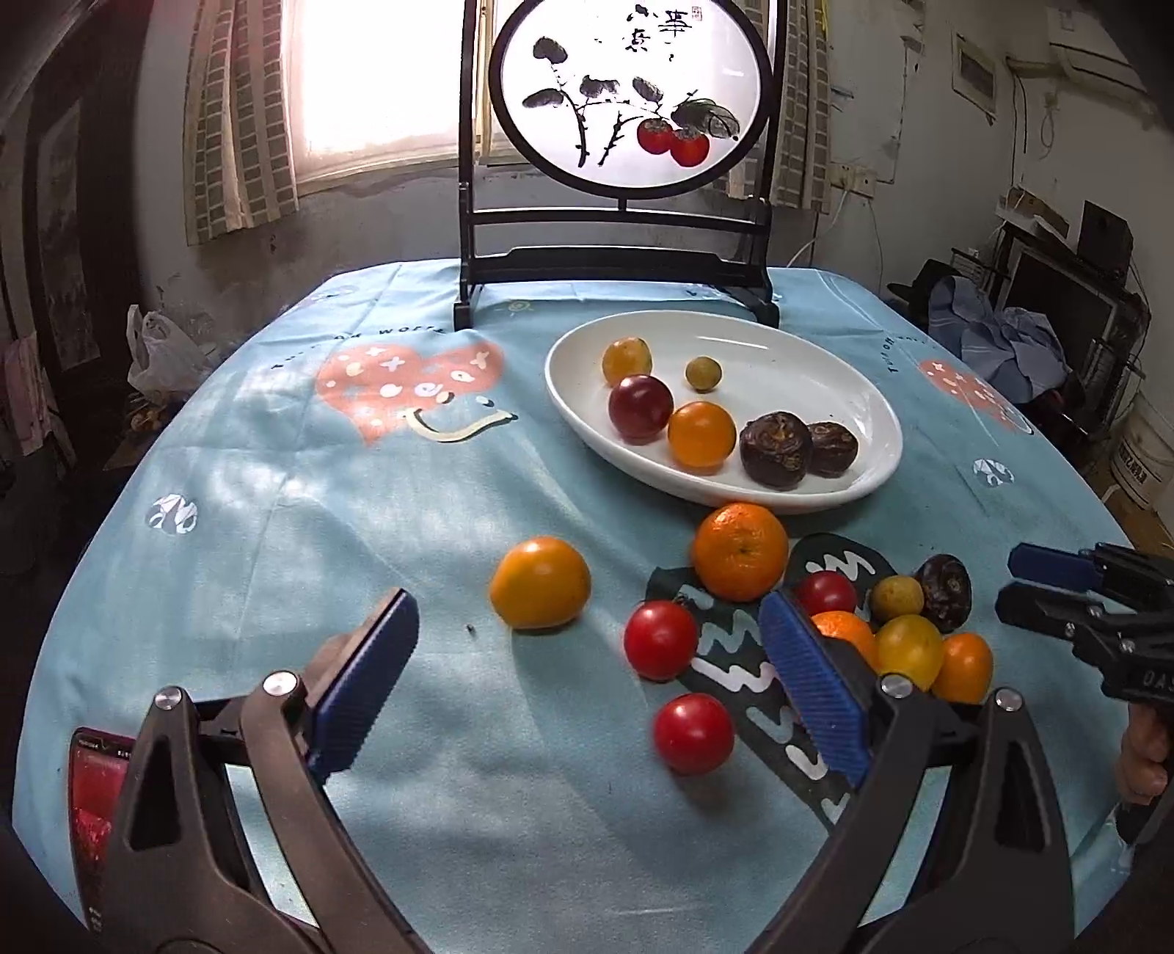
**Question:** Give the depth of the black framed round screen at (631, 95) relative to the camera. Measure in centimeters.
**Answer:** 36.0 centimeters.

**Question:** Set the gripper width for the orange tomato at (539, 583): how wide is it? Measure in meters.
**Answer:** 0.043 meters.

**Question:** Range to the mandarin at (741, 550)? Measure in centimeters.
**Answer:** 18.3 centimeters.

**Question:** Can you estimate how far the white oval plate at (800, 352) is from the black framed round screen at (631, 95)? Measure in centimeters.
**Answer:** 32.6 centimeters.

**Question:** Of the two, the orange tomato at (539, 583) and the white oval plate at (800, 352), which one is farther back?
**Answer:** The white oval plate.

